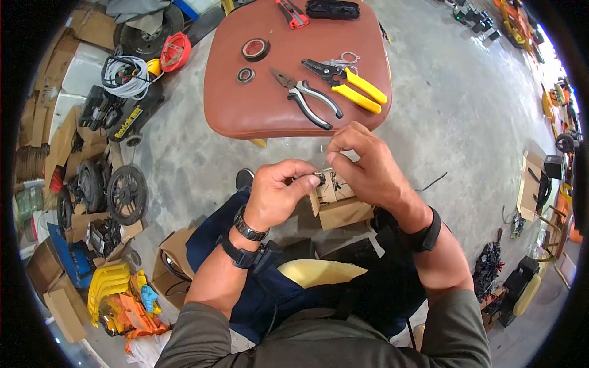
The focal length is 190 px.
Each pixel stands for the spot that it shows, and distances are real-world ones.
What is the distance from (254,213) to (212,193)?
26.80 inches

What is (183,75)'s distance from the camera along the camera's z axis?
2.627 feet

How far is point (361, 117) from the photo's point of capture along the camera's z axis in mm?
299

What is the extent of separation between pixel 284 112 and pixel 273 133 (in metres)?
0.045

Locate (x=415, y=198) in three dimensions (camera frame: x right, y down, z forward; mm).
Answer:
(158, 16, 221)

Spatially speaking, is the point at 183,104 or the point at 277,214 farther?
the point at 183,104

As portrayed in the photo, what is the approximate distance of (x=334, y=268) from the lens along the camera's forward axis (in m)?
0.535

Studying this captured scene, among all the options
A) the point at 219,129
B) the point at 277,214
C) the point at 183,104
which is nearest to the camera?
the point at 277,214

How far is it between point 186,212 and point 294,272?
0.714 meters

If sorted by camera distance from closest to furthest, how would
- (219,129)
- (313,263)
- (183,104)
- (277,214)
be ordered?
1. (277,214)
2. (219,129)
3. (313,263)
4. (183,104)

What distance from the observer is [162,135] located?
2.800ft

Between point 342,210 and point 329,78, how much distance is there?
0.455 m

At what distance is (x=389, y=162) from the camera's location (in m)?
0.213

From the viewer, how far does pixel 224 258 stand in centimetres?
27.6

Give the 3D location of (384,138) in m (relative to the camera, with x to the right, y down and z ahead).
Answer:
(0.356, -0.204, 0.711)

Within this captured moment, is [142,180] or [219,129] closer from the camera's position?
[219,129]

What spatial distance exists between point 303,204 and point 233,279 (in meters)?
0.590

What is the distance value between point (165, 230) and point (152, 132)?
62.3cm

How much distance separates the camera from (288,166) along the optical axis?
0.256 m

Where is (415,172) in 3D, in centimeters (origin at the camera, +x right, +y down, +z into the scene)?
(51.1, -6.5, 71.5)

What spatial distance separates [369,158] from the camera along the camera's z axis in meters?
0.215

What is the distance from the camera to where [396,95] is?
2.261 feet
